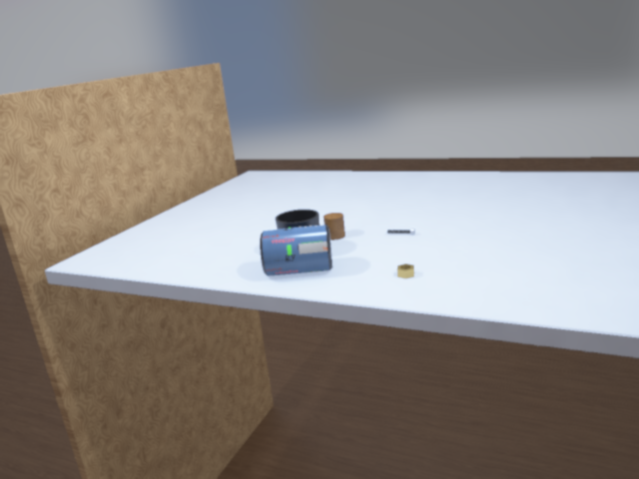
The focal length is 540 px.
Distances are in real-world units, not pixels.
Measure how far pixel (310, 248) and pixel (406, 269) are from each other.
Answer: 151 millimetres
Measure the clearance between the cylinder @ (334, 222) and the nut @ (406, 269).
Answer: 194 millimetres
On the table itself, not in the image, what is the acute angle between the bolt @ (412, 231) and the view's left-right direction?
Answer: 18 deg
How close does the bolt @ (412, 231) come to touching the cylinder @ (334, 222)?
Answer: 78 millimetres
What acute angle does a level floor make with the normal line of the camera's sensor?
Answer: 20 deg
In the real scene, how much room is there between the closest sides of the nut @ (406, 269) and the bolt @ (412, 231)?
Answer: 155 millimetres
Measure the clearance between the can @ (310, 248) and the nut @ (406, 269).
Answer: 102 millimetres
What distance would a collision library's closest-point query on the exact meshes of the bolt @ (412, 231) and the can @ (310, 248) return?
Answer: 145 millimetres
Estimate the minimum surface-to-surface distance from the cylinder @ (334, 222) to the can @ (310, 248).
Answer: 94 millimetres
